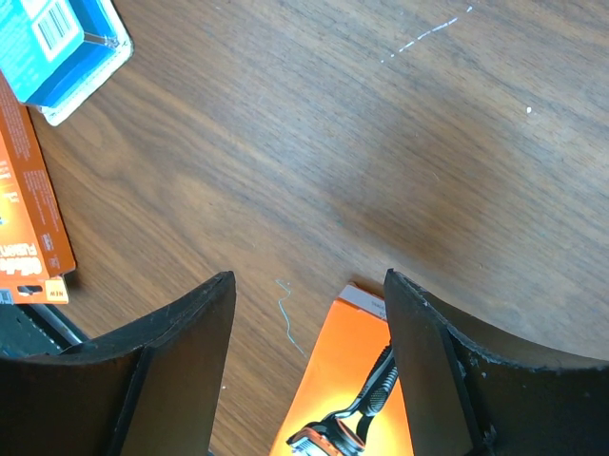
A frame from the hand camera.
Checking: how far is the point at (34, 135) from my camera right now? roughly 11.3 inches
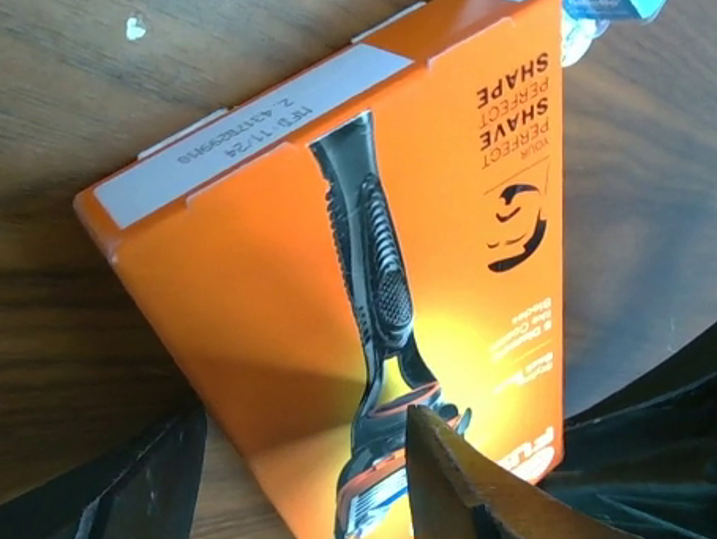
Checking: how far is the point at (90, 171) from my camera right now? roughly 4.3 inches
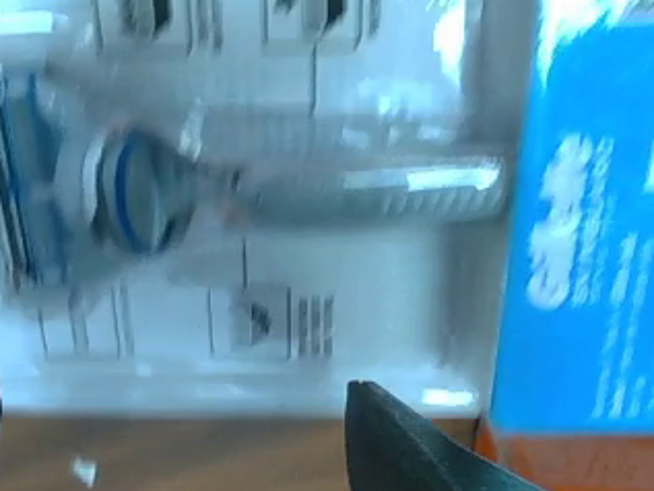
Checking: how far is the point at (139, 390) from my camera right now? roughly 6.6 inches
